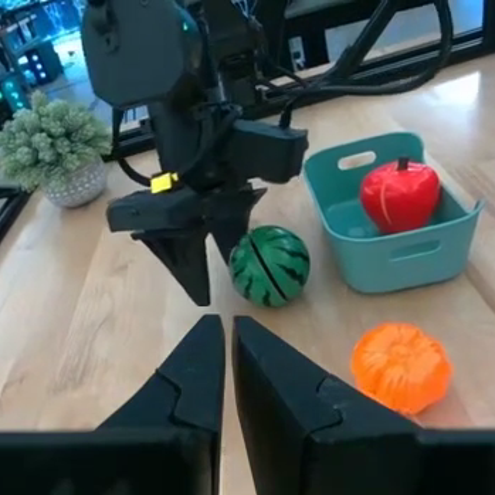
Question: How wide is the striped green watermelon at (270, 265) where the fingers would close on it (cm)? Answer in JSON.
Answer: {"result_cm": 6.1}

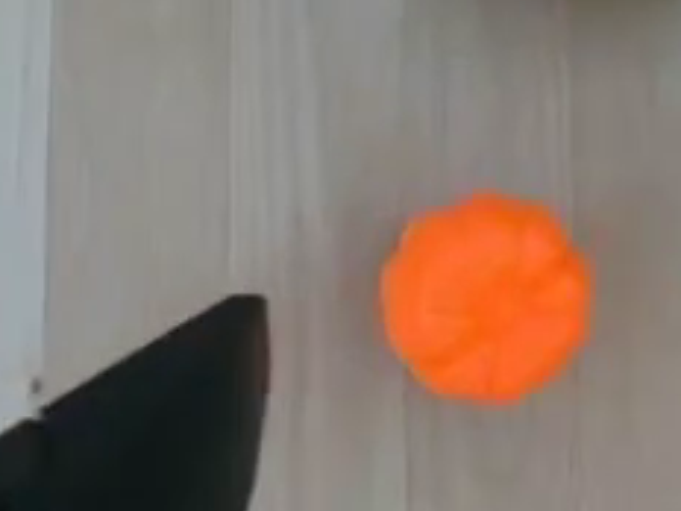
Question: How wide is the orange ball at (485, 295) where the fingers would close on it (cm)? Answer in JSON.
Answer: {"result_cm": 5.0}

